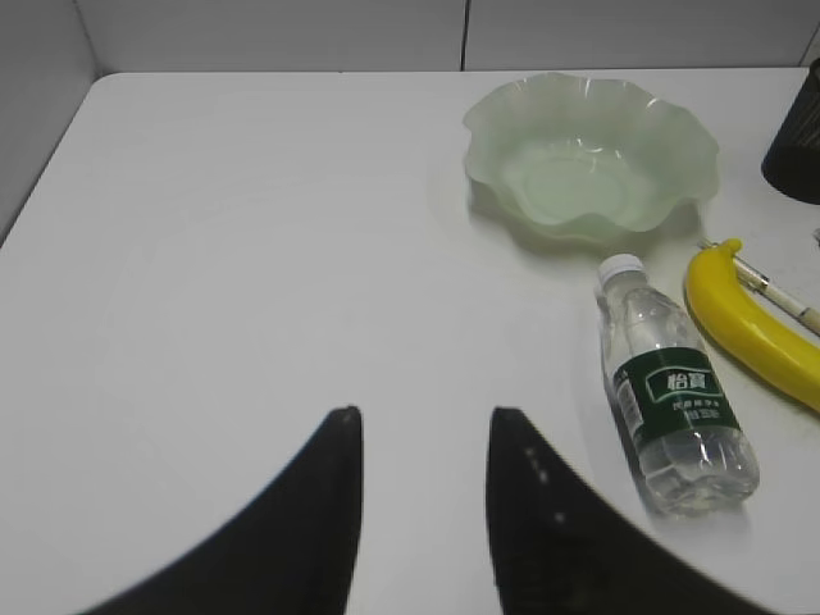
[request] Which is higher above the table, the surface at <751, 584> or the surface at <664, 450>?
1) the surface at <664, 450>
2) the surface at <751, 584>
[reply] 1)
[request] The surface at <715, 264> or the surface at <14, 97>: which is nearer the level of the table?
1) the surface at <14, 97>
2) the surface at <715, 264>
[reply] 2)
